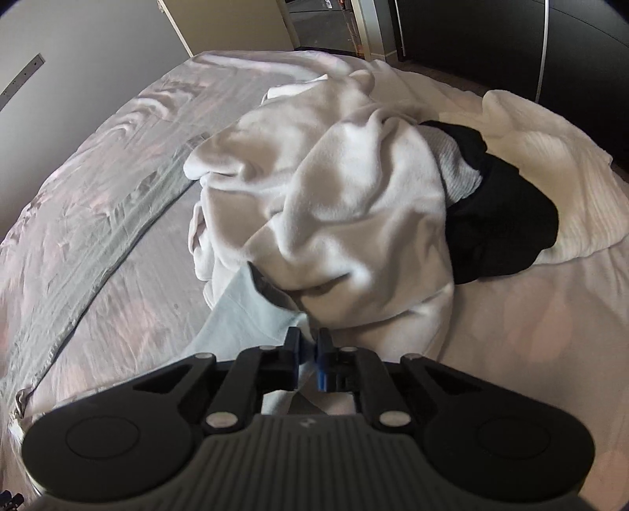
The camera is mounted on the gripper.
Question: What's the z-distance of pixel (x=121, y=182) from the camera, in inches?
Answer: 19.4in.

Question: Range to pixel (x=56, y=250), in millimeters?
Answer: 473mm.

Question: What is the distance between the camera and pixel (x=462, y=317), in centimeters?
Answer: 21.1cm.

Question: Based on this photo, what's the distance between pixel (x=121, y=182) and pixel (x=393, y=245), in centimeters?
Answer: 55.5cm.

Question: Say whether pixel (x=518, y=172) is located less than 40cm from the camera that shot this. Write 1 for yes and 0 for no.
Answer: 1

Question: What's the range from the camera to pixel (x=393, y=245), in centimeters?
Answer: 18.2cm.

